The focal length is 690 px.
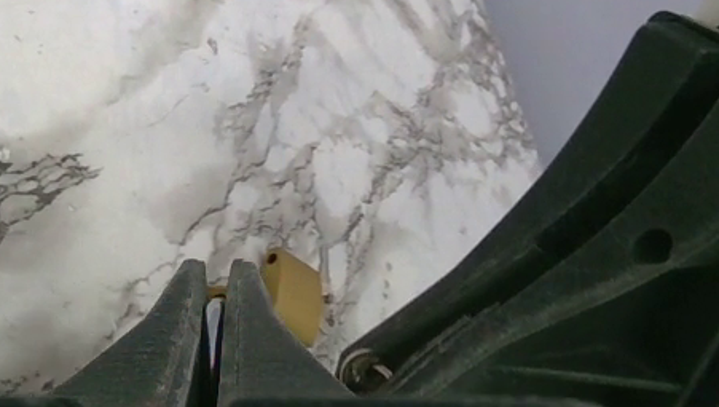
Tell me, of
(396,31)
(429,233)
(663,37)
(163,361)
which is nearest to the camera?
(163,361)

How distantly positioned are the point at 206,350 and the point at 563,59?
0.687 meters

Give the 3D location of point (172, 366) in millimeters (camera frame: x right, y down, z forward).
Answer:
(-24, 21, 86)

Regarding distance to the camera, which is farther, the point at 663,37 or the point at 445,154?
the point at 445,154

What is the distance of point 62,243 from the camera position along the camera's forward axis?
0.725ft

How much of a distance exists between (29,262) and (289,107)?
18.1 cm

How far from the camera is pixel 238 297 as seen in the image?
116mm

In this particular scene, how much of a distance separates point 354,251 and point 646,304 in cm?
21.1

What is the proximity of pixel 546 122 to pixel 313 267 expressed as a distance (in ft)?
1.544

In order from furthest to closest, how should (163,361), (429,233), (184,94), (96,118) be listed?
(429,233), (184,94), (96,118), (163,361)

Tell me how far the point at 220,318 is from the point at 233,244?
0.629ft

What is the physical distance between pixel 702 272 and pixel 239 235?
0.603 ft

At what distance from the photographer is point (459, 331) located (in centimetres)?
17.5

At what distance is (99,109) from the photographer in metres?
0.249

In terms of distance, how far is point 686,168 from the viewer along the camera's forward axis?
16.3 centimetres

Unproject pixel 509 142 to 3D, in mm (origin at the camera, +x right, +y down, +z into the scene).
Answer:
(134, -56, 664)

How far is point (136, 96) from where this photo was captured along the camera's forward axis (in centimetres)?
26.8

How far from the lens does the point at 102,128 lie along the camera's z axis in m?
0.248

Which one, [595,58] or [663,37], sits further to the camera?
[595,58]

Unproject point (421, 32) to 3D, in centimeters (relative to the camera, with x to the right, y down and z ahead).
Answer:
(4.6, -13.3, 55.1)

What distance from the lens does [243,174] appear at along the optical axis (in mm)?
314

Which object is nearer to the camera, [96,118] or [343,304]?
[96,118]

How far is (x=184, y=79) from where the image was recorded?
295 millimetres
